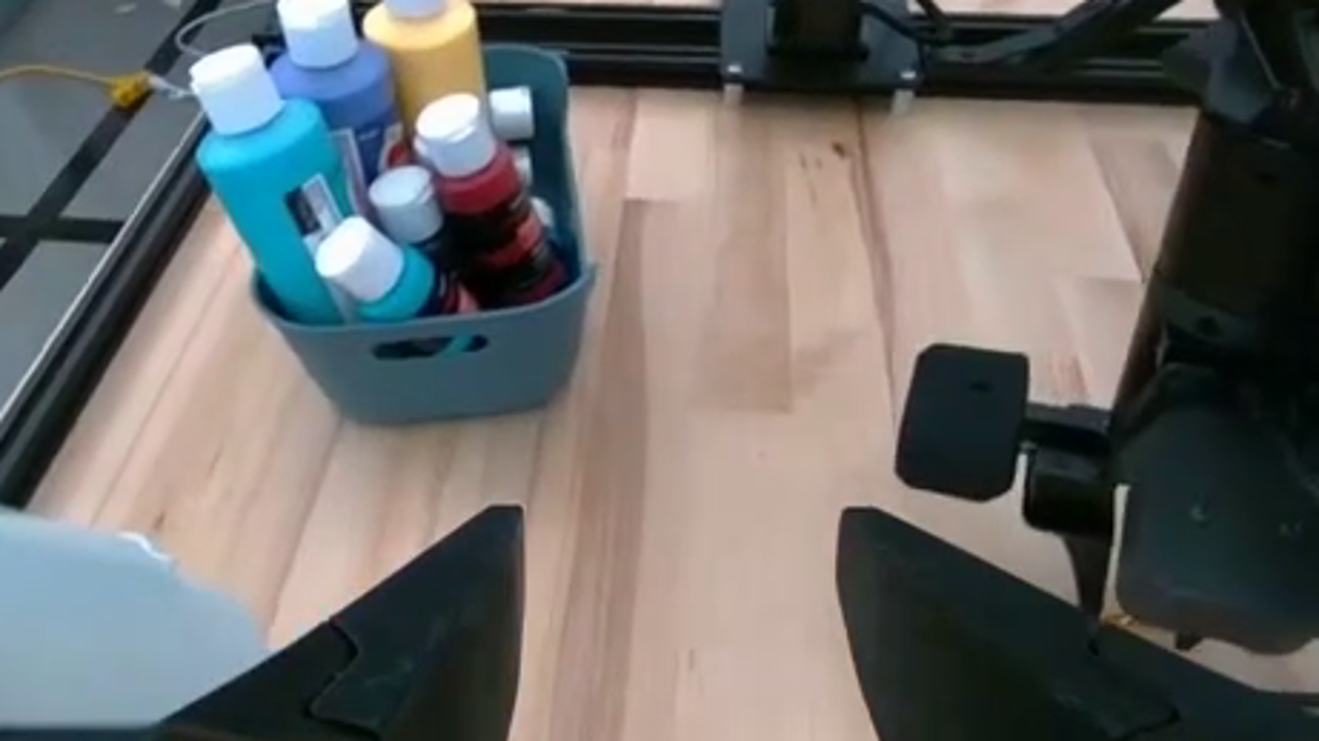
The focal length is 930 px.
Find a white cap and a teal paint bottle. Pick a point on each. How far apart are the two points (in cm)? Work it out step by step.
White cap: pixel (230, 75), depth: about 33.3 cm
Teal paint bottle: pixel (267, 155), depth: about 33.9 cm
Gap in the image plane: about 3.0 cm
Depth gap = 33.9 - 33.3 = 0.6 cm
Total distance = sqrt(gap in the image plane^2 + depth gap^2) = sqrt(3.0^2 + 0.6^2) = 3.1 cm
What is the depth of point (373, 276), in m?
0.35
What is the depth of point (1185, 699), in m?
0.06
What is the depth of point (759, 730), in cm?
33.8
